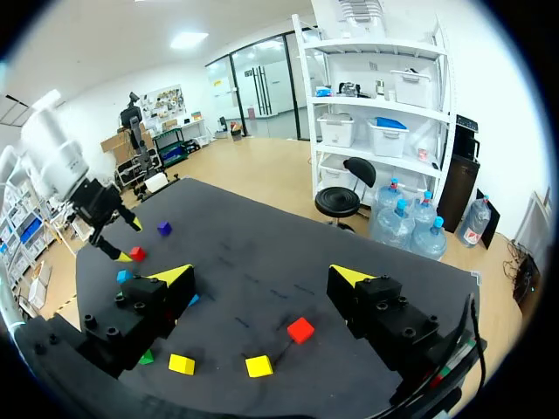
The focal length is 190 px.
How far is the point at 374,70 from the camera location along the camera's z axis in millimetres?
1087

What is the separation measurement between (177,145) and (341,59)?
3472mm

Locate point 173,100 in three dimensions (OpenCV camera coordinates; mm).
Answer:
(-2154, -2352, 3353)

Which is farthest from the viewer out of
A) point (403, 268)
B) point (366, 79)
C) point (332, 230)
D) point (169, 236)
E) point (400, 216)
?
point (366, 79)

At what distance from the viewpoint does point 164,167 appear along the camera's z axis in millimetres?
3022

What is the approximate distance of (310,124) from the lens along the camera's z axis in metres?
1.383

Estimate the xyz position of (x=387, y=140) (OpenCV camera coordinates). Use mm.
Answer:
(822, -429, 1021)

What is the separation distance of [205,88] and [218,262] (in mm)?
4791

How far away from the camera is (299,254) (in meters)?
0.381

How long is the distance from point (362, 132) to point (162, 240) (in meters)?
1.713

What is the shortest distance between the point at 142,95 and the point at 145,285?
4.460 meters

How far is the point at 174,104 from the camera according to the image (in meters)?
3.396

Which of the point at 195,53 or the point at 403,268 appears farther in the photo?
the point at 195,53

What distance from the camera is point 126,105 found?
260.7 cm

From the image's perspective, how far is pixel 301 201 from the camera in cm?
180.5

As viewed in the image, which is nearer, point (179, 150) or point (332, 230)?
point (332, 230)

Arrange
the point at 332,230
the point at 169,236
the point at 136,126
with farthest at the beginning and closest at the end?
the point at 136,126 > the point at 169,236 > the point at 332,230

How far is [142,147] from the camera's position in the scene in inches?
83.68

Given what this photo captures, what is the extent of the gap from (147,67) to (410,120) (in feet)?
15.534

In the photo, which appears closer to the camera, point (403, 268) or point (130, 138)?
point (403, 268)

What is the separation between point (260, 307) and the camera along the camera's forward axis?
292 millimetres

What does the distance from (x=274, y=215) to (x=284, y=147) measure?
280.2 centimetres

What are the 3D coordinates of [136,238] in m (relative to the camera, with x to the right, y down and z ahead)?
(-0.438, 0.119, 0.499)
